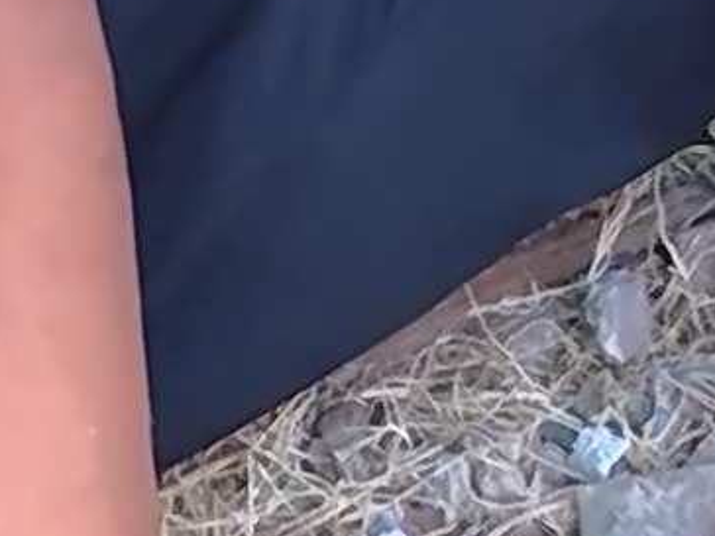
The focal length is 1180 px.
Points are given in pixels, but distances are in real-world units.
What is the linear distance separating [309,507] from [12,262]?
17.3 centimetres

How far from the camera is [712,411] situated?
0.395 metres

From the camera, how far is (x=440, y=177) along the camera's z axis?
1.002ft

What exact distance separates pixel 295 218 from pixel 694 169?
205 millimetres

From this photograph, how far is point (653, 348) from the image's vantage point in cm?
41.3

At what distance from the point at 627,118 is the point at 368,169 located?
0.070 m

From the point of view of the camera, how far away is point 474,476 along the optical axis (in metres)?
0.383

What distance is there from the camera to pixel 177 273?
306 mm

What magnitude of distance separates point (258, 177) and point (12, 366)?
0.088 m

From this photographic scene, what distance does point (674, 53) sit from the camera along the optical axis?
0.297 meters

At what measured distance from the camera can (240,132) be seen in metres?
0.294

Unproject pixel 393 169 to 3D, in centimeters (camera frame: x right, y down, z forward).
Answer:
(1.0, -2.5, 30.3)

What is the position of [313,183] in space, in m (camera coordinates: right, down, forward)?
(-0.011, -0.021, 0.301)

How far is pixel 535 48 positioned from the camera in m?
0.296

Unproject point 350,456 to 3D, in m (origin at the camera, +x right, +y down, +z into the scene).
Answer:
(-0.002, 0.062, 0.387)

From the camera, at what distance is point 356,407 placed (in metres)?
0.395
